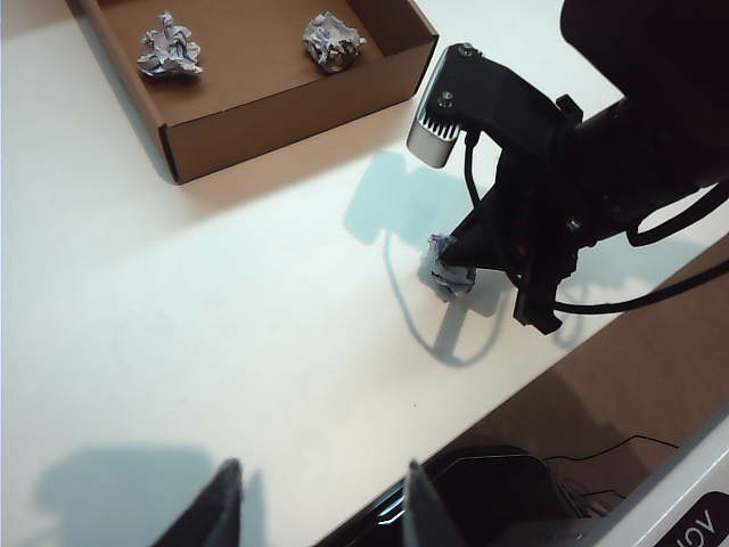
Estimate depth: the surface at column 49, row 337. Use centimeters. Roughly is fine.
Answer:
It's roughly 31 cm from the lens.
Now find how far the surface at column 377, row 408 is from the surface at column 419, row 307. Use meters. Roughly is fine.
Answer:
Straight line: 0.08 m.
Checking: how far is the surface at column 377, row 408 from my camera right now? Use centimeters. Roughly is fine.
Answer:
I'd say 33 cm.
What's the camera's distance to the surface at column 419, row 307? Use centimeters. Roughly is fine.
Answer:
It's roughly 36 cm from the lens.
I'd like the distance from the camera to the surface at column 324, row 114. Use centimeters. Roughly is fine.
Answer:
It's roughly 38 cm from the lens.
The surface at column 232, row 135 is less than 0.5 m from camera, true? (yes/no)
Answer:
Yes.
